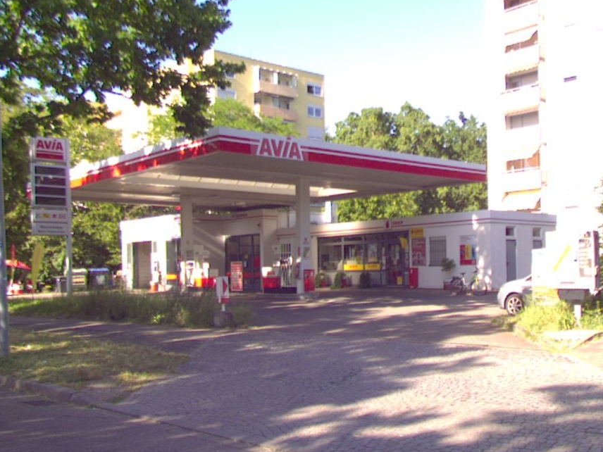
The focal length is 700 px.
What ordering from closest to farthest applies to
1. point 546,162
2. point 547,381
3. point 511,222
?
point 547,381
point 511,222
point 546,162

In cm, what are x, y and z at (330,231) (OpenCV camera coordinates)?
(149, 27, 3564)

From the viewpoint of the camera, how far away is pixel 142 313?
794 inches

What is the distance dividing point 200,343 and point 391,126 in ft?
164

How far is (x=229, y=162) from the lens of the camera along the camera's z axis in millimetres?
24249

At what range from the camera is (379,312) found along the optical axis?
20.1 metres

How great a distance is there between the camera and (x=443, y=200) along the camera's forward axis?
2323 inches

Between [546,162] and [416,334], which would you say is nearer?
[416,334]

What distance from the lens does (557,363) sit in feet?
32.3

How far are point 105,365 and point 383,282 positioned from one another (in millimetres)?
22496

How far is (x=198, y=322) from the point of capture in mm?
17869

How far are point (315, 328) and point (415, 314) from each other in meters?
3.91

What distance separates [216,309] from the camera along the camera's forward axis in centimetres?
1892

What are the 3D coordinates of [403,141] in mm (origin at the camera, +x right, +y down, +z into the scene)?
(8509, -6829, 58550)

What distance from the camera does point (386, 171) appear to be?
89.1ft

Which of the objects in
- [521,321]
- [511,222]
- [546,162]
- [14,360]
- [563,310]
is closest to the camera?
[14,360]

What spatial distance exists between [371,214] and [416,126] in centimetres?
2068

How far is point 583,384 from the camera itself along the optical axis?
8305mm

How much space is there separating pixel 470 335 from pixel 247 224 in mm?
26559

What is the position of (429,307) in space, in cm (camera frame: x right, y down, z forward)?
(397, 245, 2146)

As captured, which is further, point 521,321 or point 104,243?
point 104,243

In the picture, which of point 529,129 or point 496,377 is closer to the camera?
point 496,377

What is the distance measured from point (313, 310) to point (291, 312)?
78cm
